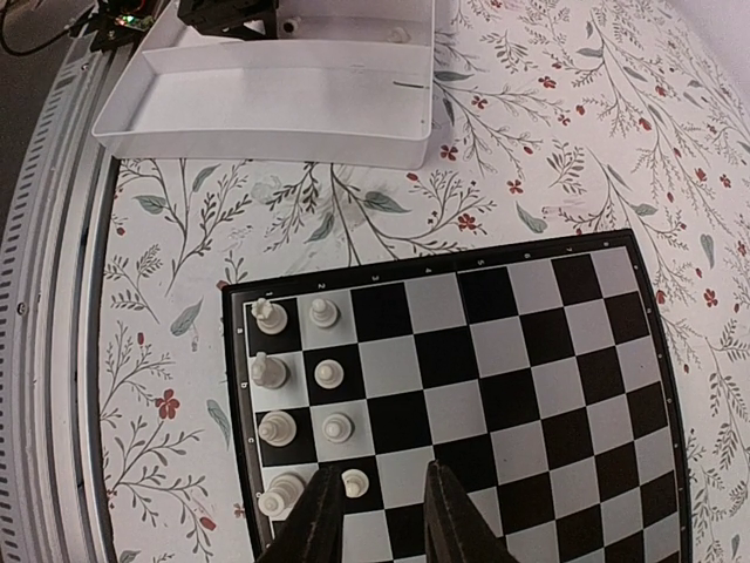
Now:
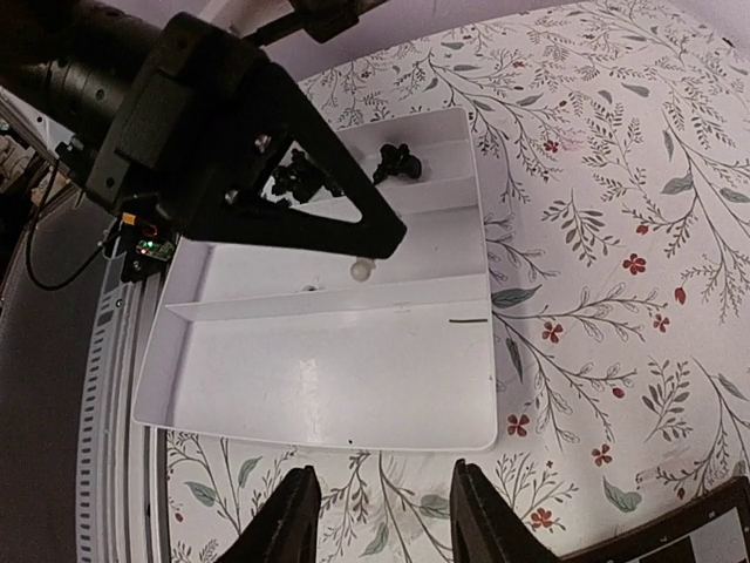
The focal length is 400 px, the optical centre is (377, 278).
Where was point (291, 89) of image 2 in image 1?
moved
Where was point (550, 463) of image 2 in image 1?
[473, 183]
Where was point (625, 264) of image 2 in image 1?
[540, 80]
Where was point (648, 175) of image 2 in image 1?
[568, 40]
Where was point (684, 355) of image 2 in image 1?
[581, 144]
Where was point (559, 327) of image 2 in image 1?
[485, 101]
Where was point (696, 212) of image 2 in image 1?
[601, 71]
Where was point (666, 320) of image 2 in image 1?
[567, 119]
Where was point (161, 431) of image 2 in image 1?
[114, 159]
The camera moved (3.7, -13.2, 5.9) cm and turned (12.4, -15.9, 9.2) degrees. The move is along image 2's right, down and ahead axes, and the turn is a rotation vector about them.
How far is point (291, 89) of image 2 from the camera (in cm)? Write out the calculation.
Match in image 1: it moved, so can't triangulate
Depth ≈ 11.9 cm
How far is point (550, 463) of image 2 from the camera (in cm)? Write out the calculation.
Match in image 1: (473, 183)
Lens distortion: too large to triangulate
Depth ≈ 19.7 cm
